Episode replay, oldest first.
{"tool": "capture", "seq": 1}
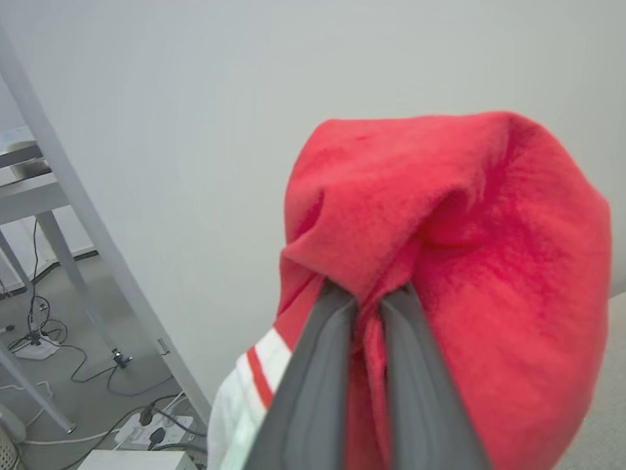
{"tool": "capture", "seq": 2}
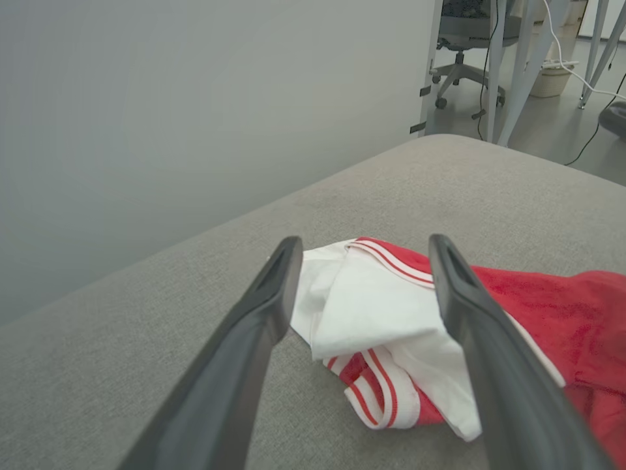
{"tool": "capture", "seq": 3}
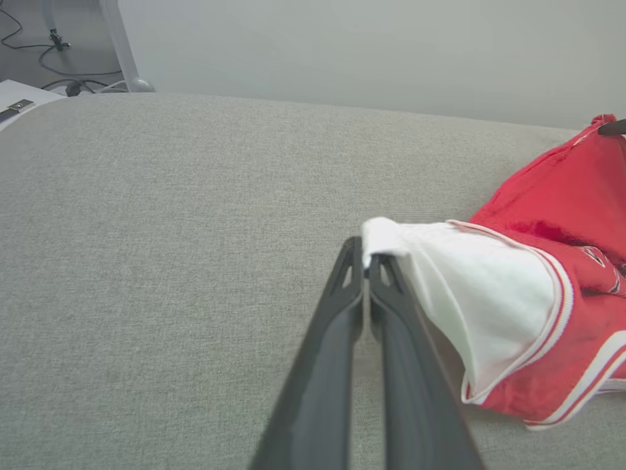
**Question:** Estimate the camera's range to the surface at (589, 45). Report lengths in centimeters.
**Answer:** 49.4cm

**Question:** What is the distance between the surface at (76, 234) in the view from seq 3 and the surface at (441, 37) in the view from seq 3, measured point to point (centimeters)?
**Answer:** 58.1cm

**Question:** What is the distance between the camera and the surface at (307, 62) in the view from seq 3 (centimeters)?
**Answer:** 56.3cm

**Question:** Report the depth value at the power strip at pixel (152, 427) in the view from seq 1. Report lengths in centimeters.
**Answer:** 88.2cm

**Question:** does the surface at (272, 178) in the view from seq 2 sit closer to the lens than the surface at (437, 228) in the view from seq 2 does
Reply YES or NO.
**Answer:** NO

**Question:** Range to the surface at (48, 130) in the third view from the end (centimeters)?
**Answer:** 41.1cm

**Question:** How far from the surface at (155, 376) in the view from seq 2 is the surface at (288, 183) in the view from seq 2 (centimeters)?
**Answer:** 47.0cm

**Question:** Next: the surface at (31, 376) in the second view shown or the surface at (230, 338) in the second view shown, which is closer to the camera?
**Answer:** the surface at (230, 338) in the second view shown

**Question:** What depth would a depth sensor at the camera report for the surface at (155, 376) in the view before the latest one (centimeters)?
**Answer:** 21.9cm

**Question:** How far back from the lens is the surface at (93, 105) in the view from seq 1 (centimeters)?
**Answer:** 40.5cm

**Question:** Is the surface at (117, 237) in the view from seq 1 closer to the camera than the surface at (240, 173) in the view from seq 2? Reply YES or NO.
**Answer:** YES

